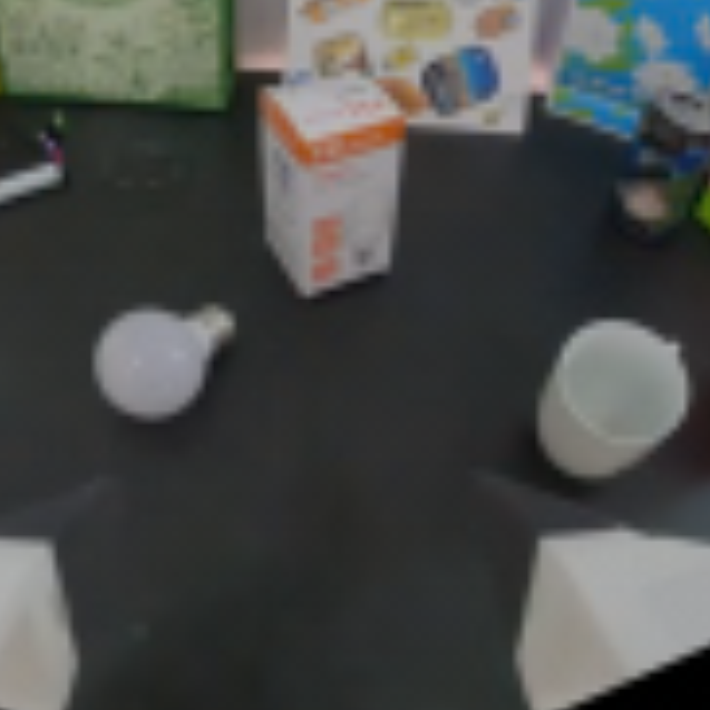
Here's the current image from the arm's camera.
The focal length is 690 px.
Find the distance between the small orange-white box at column 331, row 183 and the camera. Roughly is fine. Don't use digits.
Answer:
Thirty-six centimetres
What is the true 3D distance from the small orange-white box at column 331, row 183 to the light bulb at column 159, row 355? Roughly is fine. Don't use digits.
Answer:
Thirteen centimetres
Tell which is farther away: the spot at pixel column 66, row 237 or the dark table at column 347, row 487.
Answer:
The spot at pixel column 66, row 237
Between the spot at pixel column 292, row 409 and the light bulb at column 159, row 355, what's closest to the camera?
Answer:
The light bulb at column 159, row 355
What's the distance to the spot at pixel column 136, row 667 from the camera position? Roughly is fine. Don't use digits.
Answer:
Twenty-nine centimetres
